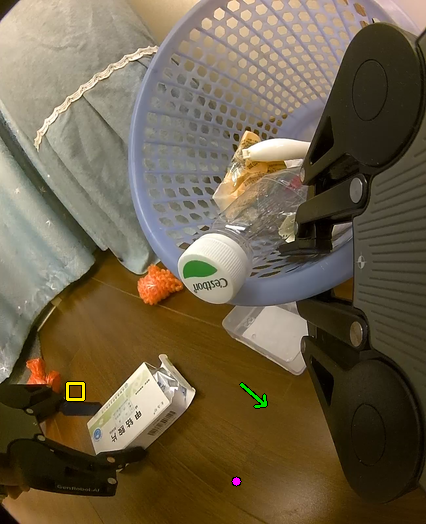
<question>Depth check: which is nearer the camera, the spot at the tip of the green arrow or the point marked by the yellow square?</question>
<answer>Comparing the spot at the tip of the green arrow and the point marked by the yellow square, the smaller distance from the camera belongs to the spot at the tip of the green arrow.</answer>
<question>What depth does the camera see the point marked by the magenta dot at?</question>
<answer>The range from the camera to the point marked by the magenta dot is 12.4 cm.</answer>
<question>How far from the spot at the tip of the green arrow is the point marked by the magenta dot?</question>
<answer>The point marked by the magenta dot and the spot at the tip of the green arrow are 6.5 cm apart.</answer>
